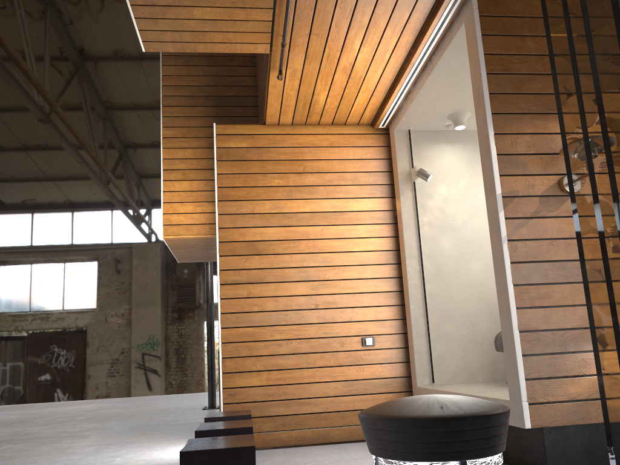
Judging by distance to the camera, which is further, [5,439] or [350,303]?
[5,439]

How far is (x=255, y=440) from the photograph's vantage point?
4.73m

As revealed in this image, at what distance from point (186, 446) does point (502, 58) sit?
295 cm

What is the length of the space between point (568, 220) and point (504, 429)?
269 centimetres

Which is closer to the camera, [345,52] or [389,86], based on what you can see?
[345,52]

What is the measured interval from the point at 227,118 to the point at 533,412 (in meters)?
4.91

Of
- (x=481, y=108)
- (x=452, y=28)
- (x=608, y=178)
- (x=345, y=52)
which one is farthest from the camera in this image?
(x=345, y=52)

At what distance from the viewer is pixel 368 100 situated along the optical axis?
16.1ft

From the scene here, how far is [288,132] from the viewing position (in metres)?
5.31

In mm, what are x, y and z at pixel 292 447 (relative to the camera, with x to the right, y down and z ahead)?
(-154, 1677, 4774)

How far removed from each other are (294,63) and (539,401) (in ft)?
9.82

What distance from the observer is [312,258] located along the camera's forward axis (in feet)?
16.7

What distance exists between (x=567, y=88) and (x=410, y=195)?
4.37m

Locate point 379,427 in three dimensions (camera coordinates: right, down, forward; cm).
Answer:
(12, 28, 90)

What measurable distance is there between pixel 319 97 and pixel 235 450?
3331 mm

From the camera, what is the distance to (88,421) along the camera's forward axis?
843 centimetres

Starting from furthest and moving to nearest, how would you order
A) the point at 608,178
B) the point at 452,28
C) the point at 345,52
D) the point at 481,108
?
1. the point at 345,52
2. the point at 452,28
3. the point at 481,108
4. the point at 608,178

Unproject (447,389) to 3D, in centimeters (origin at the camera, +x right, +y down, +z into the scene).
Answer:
(111, 105, 433)

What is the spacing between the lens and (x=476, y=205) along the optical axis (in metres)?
5.21

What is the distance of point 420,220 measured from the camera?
16.8 ft

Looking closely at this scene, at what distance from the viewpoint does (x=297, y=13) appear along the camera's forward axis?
3.61 m

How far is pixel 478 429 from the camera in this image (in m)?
0.86

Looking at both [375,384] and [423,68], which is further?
[375,384]
